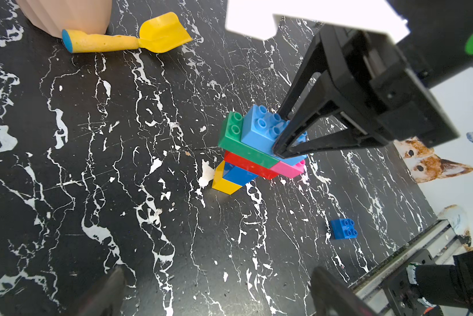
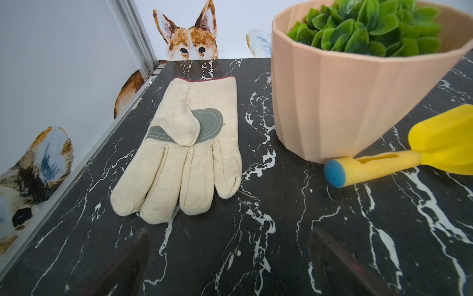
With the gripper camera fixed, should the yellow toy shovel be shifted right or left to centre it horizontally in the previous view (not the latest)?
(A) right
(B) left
A
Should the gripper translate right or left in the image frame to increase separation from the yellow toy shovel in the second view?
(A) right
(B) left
B
